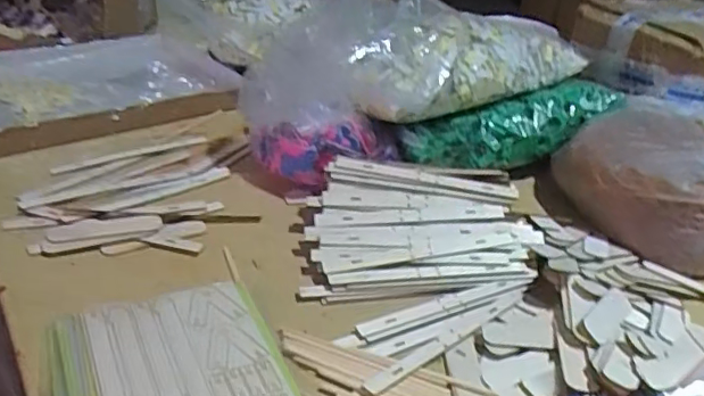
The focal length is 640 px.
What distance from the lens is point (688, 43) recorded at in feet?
2.92

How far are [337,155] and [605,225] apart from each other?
0.32 m

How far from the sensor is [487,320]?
57.6 cm

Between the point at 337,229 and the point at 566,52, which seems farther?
the point at 566,52

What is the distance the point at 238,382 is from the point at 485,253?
0.28 metres

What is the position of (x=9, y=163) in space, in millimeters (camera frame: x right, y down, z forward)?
(-413, -40, 796)

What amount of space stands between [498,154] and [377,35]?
0.22 metres

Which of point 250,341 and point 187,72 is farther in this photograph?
point 187,72

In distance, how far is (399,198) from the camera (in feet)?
2.17

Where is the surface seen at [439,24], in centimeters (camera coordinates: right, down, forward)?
(10.7, -20.8, 77.9)

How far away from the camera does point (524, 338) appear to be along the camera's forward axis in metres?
0.54

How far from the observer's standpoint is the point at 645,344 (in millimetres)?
516

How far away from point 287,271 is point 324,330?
0.312 ft

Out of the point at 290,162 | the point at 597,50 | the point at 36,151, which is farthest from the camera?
the point at 597,50

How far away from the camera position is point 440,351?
20.98 inches

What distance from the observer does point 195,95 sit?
0.98 m

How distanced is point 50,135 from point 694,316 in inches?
30.73

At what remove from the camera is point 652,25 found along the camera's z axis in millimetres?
904

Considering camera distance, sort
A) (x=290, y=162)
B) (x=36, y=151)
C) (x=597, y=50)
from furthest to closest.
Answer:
(x=597, y=50)
(x=36, y=151)
(x=290, y=162)

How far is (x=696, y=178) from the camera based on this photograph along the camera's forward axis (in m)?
0.66

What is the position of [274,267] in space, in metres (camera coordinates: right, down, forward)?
(-0.076, 0.070, 0.632)

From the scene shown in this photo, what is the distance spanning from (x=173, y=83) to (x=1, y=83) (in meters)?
0.24

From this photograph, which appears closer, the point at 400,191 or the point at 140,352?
the point at 140,352
